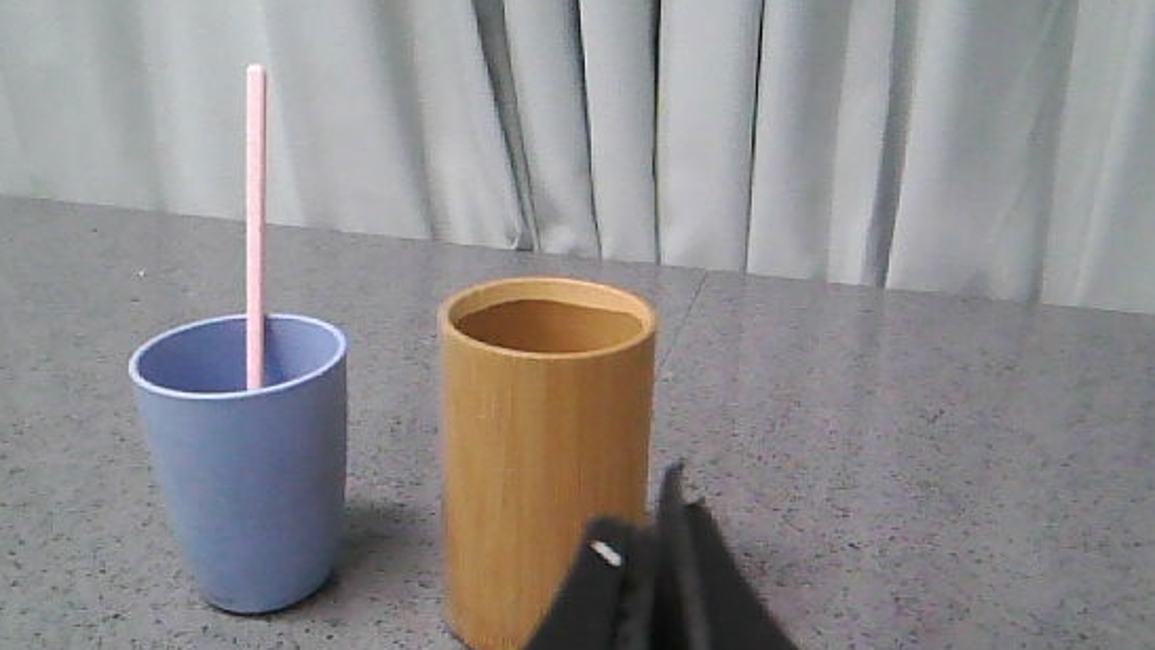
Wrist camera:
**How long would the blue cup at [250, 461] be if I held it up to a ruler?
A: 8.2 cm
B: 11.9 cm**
B

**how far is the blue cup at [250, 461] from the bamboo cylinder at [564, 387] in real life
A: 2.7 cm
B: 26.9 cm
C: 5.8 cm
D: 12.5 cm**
D

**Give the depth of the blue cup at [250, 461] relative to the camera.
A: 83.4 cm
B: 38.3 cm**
B

